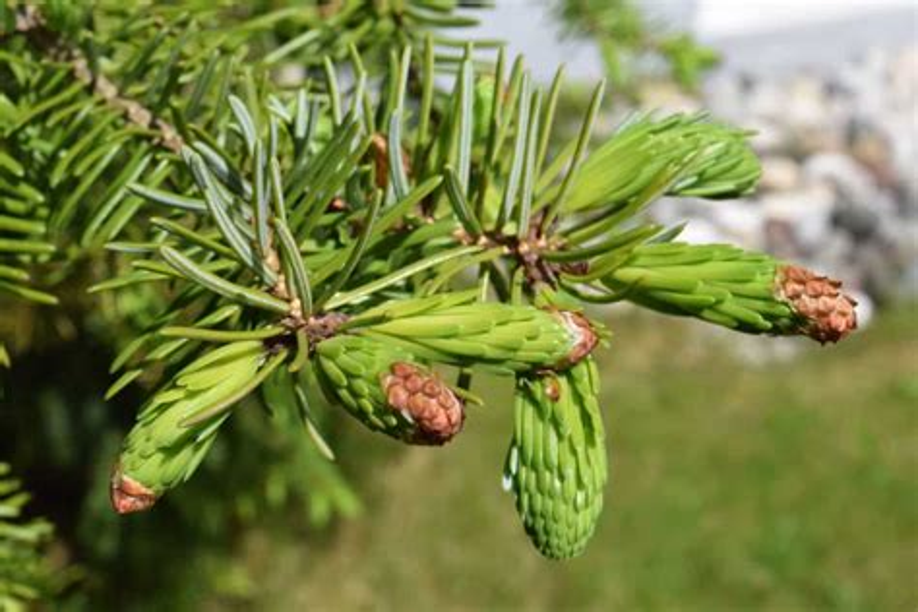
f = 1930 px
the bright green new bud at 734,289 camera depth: 0.20 m.
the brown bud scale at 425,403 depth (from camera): 0.19 m.
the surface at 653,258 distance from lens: 0.21 m.
